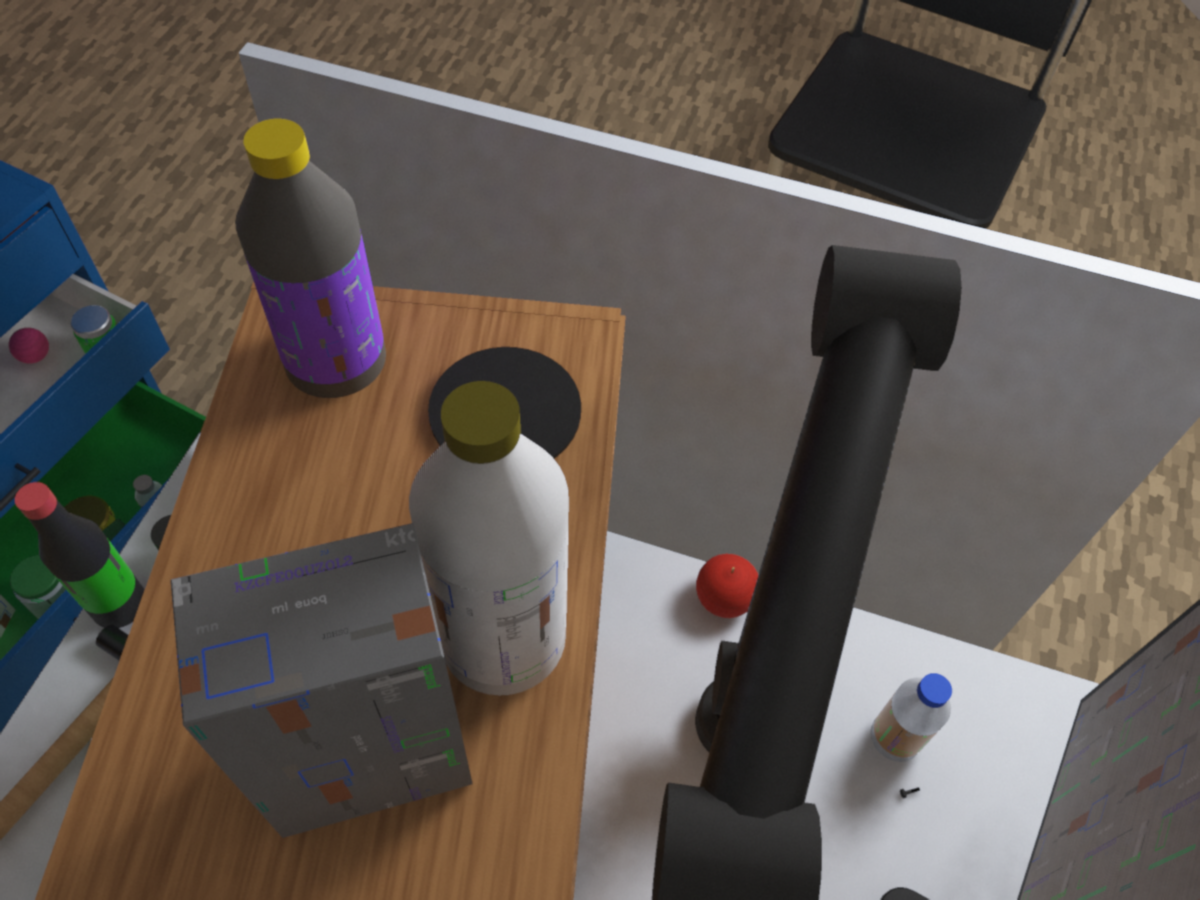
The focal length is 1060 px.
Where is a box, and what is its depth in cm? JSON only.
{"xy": [320, 680], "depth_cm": 38.9}
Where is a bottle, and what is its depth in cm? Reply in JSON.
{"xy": [493, 543], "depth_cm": 43.3}
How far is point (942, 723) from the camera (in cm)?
102.0
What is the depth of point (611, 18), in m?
2.92
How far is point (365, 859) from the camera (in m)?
0.51
